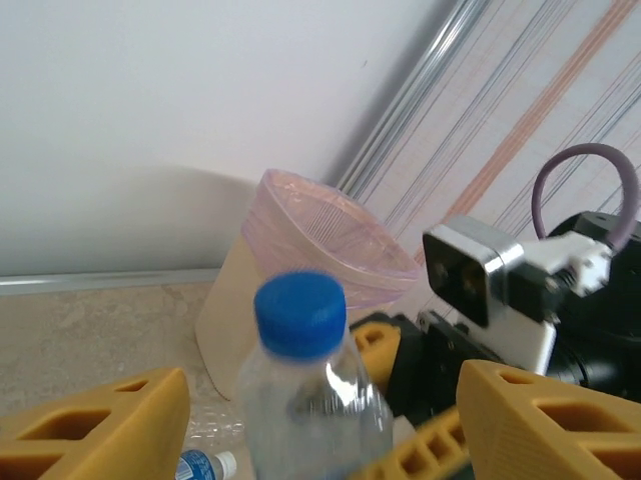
How far away from the viewer does the spot at (255, 153) sit, in centimetres? Digits only. 80.2
Which object has the greater depth, the spot at (101, 29) or the spot at (176, 363)? spot at (176, 363)
How far away does the spot at (165, 252) sit from the point where this was shot, in centimetres? Digits only. 81.9
Does the gap between the lens and the spot at (210, 214) exceed 49 centimeters? yep
